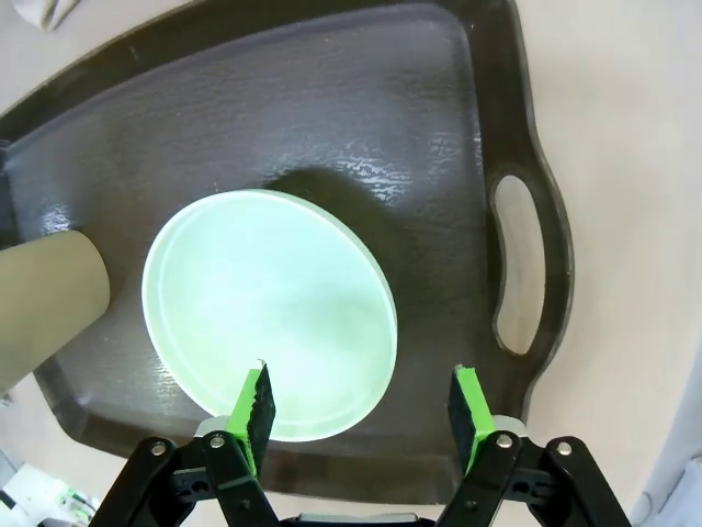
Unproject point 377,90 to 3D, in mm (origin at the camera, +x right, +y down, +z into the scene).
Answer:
(11, -82, 167)

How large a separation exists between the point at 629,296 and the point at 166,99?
0.271 meters

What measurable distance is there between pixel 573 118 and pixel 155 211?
0.741 feet

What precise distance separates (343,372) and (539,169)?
0.387 ft

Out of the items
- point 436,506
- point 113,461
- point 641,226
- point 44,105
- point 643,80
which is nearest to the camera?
point 643,80

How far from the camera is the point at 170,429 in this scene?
0.276 m

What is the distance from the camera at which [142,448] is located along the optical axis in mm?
93

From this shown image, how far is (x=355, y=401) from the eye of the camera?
0.162 m

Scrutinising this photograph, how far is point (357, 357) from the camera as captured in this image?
0.167 m

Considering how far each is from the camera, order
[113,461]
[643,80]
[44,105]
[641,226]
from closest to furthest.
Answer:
[643,80] → [641,226] → [44,105] → [113,461]

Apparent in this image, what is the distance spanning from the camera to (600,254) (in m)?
0.173

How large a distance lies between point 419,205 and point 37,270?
210mm

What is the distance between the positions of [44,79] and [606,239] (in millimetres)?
368

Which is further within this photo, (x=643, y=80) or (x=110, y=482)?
(x=110, y=482)

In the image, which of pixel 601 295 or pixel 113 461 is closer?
pixel 601 295

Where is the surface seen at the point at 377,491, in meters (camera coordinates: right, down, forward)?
(0.016, 0.139, 0.226)

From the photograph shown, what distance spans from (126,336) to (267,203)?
7.21 inches

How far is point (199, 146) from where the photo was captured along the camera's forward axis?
19.2cm

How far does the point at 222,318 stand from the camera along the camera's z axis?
0.188 m

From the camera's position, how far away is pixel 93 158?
0.207m

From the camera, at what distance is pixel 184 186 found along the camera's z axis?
0.660 ft

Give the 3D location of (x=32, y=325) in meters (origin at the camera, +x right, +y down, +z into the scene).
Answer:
(-0.173, 0.029, 0.163)

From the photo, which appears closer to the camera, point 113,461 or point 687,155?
point 687,155
